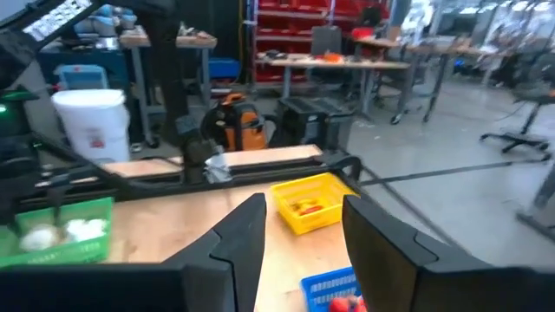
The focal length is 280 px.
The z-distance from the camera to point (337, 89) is 404 cm.
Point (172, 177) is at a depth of 68 cm.
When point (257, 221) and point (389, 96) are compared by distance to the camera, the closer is point (257, 221).
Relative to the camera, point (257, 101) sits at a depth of 388 cm.
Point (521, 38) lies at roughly 428 cm from the camera.
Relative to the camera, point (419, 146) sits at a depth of 312 cm.
